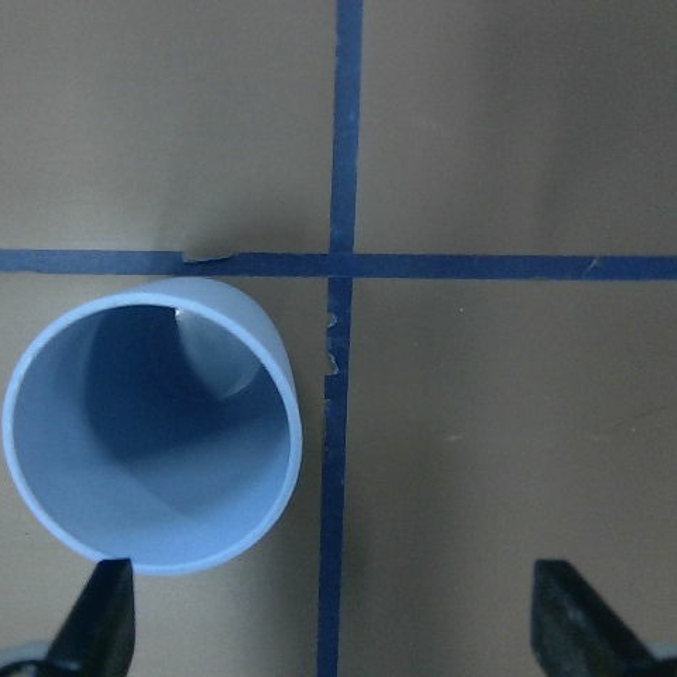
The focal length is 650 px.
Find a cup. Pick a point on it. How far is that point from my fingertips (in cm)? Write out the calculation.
Where the fingertips would meet: at (328, 575), depth ~ 16.0 cm
Cup: at (153, 426), depth ~ 25.4 cm
Ahead = object depth - fingertip depth = 25.4 - 16.0 = 9.4 cm
Right of the fingertips ~ -6.1 cm
Down from the fingertips ~ -2.4 cm
Distance = sqrt(ahead**2 + right**2 + down**2) = sqrt(9.4**2 + (-6.1)**2 + (-2.4)**2) = 11.5 cm
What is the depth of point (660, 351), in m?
0.269
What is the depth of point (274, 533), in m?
0.294
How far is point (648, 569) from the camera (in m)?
0.293
